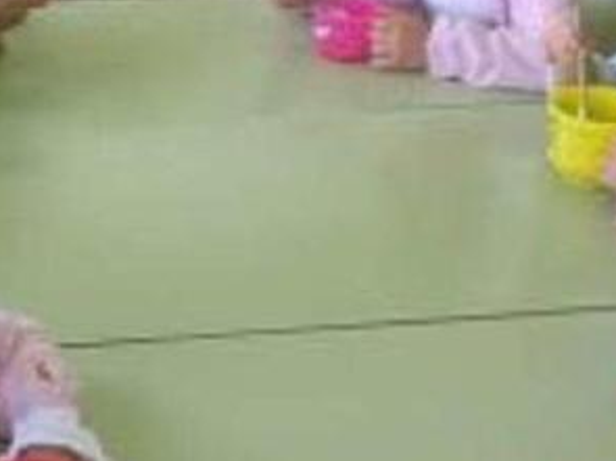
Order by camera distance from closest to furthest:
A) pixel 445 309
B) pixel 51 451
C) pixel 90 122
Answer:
pixel 51 451 < pixel 445 309 < pixel 90 122

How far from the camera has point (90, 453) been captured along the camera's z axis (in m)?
1.58

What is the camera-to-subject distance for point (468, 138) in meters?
2.35

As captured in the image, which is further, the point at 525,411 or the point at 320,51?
the point at 320,51

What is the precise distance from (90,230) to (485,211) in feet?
1.52

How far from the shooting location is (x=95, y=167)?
2.21 metres

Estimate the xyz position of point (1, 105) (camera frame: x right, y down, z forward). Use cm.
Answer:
(-40, -16, 238)

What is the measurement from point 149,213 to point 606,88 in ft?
2.19

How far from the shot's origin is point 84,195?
2139 mm

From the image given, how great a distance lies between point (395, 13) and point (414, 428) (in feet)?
3.30

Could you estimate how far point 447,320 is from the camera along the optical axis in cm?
191

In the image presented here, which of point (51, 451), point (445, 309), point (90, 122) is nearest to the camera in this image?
point (51, 451)

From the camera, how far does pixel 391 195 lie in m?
2.18

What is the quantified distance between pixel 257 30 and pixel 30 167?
60cm

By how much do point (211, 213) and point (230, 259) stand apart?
119 mm

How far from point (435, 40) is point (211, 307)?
0.77 metres

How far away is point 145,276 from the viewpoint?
1.96 metres

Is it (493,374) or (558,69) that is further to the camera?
(558,69)

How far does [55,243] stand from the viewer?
202 centimetres

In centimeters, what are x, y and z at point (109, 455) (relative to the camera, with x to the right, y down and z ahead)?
(-18, 20, 163)

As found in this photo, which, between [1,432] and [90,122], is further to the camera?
[90,122]

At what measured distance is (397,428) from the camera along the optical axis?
1.70 metres

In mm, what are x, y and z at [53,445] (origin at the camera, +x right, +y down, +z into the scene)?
(-218, 184, 1571)
